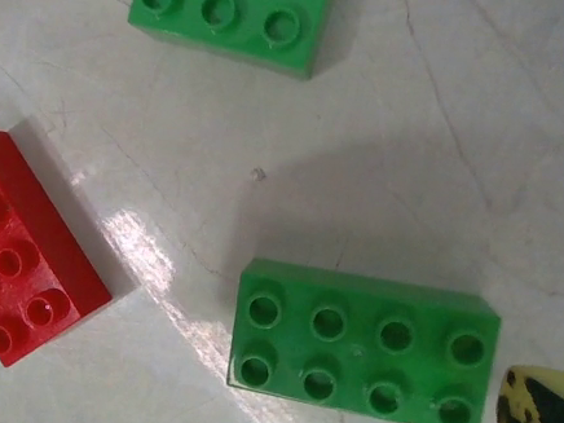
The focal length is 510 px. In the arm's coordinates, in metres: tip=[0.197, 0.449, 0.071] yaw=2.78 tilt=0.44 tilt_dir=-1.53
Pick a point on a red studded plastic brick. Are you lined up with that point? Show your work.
Red studded plastic brick: pixel (10, 256)
Spot straight below the gripper: (269, 333)
Gap right in the image ≈ -0.075 m
Gap up in the image ≈ 0.018 m
Image right, in the arm's axes = (cos(yaw), sin(yaw)) = (cos(2.78), sin(2.78)) = (-0.935, 0.354)
Image up, in the arm's axes = (-sin(yaw), cos(yaw)) = (-0.354, -0.935)
Move = gap right × image right + gap up × image up = -0.075 × (-0.935, 0.354) + 0.018 × (-0.354, -0.935) = (0.064, -0.043) m
New position = tip + move = (0.197, 0.449) + (0.064, -0.043) = (0.261, 0.406) m
Length of the move = √(0.064² + (-0.043)²) = 0.077 m
Lined up (within 0.02 m)? 0.077 ≥ 0.02, so no
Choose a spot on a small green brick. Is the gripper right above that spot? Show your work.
Small green brick: pixel (384, 349)
Spot straight below the gripper: (269, 333)
Gap right in the image ≈ 0.027 m
Gap up in the image ≈ -0.001 m
Image right, in the arm's axes = (cos(yaw), sin(yaw)) = (cos(2.78), sin(2.78)) = (-0.935, 0.354)
Image up, in the arm's axes = (-sin(yaw), cos(yaw)) = (-0.354, -0.935)
Move = gap right × image right + gap up × image up = 0.027 × (-0.935, 0.354) + (-0.001) × (-0.354, -0.935) = (-0.025, 0.010) m
New position = tip + move = (0.197, 0.449) + (-0.025, 0.010) = (0.172, 0.459) m
Length of the move = √((-0.025)² + 0.010²) = 0.027 m
Lined up (within 0.02 m)? 0.027 ≥ 0.02, so no
